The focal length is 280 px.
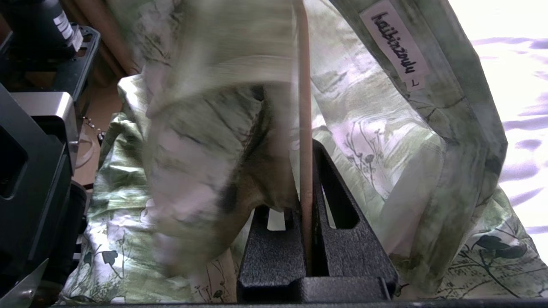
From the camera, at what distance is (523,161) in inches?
12.09

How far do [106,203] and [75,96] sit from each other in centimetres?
23.2

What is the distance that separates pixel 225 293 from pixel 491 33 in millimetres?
552

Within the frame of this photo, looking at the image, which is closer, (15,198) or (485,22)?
(15,198)

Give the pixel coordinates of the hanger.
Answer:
(304, 107)

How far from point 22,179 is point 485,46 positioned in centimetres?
67.4

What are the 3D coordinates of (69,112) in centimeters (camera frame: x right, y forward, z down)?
(-33.5, 44.1, -6.9)

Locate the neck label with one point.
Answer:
[396, 43]

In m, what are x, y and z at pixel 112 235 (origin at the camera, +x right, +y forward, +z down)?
(-0.193, 0.322, 0.095)

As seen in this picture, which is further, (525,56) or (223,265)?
(525,56)

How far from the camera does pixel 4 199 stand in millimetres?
298

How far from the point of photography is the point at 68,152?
42.5cm

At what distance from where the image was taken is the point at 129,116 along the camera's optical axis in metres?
0.42

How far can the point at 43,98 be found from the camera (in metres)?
0.43

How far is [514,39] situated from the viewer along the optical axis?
0.42 metres

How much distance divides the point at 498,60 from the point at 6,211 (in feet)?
2.19

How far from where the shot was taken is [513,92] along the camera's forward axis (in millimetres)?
368

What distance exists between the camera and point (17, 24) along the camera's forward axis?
1.549 feet

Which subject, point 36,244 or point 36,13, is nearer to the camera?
point 36,244
